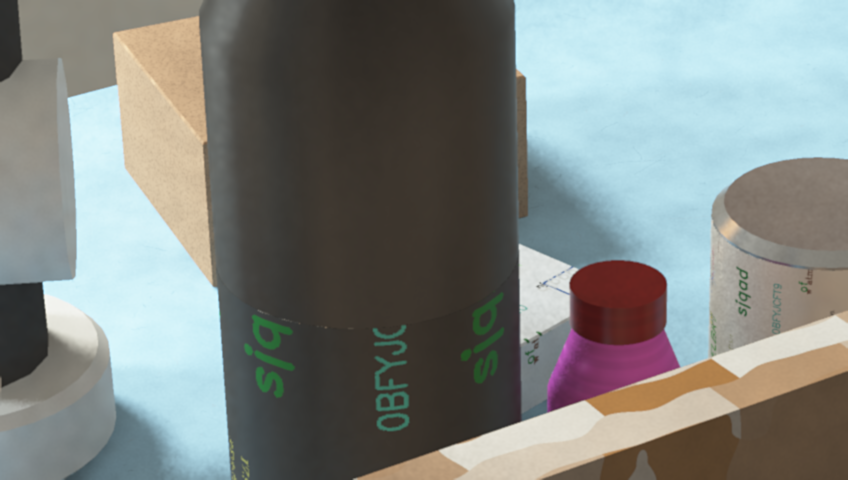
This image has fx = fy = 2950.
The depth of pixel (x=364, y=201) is 799 mm.
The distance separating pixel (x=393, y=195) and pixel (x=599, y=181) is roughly 436 mm.
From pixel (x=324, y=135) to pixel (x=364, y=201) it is 22 mm.
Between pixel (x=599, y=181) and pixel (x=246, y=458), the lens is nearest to pixel (x=246, y=458).
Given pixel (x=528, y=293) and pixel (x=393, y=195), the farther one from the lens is pixel (x=528, y=293).
